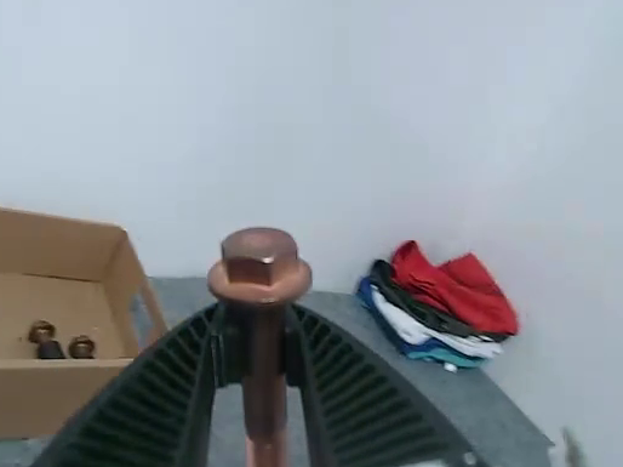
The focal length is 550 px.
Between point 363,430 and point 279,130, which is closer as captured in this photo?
point 363,430

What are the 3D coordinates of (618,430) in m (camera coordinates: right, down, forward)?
(0.358, 0.229, 0.658)

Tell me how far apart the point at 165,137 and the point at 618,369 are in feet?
1.902

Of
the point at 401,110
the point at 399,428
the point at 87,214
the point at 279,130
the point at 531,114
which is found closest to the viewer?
the point at 399,428

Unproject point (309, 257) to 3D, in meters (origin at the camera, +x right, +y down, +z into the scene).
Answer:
(-0.002, 0.032, 0.718)

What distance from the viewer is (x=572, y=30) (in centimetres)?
72.2

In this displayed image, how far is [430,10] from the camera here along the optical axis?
1.947ft

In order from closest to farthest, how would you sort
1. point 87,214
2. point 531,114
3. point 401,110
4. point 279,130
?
point 87,214 < point 279,130 < point 401,110 < point 531,114

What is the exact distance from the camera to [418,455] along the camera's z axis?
8.5 cm

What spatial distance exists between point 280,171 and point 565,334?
42.2 centimetres

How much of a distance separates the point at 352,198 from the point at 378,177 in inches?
1.71

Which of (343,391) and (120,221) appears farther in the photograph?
(120,221)

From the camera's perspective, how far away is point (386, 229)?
30.05 inches

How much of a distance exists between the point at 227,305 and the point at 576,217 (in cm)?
69.9

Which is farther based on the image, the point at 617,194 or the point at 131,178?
the point at 617,194

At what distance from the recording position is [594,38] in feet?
2.364

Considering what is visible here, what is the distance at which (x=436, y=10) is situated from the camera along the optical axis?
1.959 ft

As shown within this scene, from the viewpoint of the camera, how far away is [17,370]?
0.328m

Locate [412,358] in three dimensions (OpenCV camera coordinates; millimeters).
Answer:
(131, 162, 720)

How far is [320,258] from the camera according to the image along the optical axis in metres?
0.729

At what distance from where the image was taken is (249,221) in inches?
24.90

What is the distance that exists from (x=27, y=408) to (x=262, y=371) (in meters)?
0.292

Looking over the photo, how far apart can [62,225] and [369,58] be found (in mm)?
353
